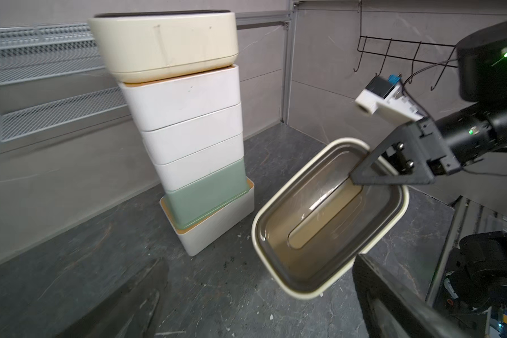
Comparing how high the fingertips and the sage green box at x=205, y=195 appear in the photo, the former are lower.
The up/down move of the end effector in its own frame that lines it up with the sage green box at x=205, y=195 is 15 centimeters down.
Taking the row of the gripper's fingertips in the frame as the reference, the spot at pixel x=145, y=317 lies below it.
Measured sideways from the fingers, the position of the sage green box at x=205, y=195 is 12 centimeters to the left.
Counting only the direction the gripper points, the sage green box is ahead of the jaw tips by 27 centimeters.
